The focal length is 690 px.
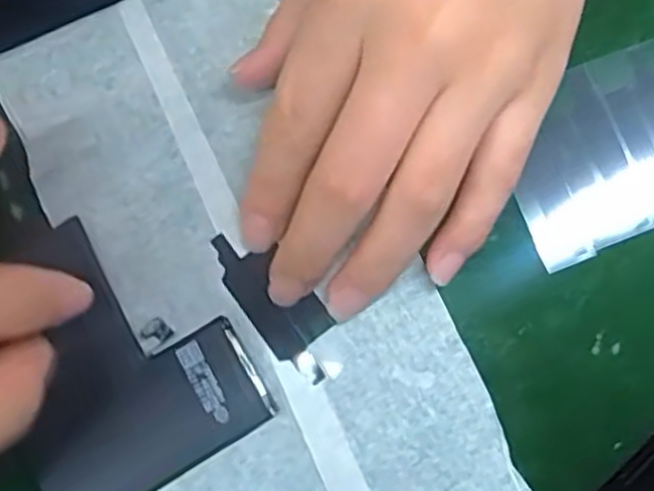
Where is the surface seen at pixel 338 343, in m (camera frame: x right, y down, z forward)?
(0.004, 0.027, 0.204)

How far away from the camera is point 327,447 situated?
200mm

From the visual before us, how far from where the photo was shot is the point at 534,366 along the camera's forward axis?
0.637 ft

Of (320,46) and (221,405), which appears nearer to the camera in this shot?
(320,46)

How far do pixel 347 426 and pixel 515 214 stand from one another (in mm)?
77

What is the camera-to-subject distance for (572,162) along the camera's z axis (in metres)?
0.197

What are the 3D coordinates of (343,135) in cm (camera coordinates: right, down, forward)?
(0.4, -2.7, 17.0)

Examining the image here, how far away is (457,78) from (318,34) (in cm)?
3.7

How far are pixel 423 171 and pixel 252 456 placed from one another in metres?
0.093

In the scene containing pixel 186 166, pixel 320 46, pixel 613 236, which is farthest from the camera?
pixel 186 166

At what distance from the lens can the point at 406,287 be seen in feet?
0.662

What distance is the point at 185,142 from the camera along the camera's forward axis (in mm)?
219

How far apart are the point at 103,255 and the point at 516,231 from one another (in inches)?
4.75

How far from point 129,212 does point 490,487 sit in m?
0.130

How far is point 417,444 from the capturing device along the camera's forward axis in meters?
0.196

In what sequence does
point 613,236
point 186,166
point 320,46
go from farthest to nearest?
point 186,166
point 613,236
point 320,46

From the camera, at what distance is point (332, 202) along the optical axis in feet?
0.565

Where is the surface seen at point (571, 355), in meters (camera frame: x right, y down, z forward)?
(0.070, 0.032, 0.193)

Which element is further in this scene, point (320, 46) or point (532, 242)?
point (532, 242)

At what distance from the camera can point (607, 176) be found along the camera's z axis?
0.639 ft

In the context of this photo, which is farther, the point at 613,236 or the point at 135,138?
the point at 135,138

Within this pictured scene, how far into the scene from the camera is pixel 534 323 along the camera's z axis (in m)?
0.196

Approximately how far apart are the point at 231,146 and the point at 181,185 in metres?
0.019
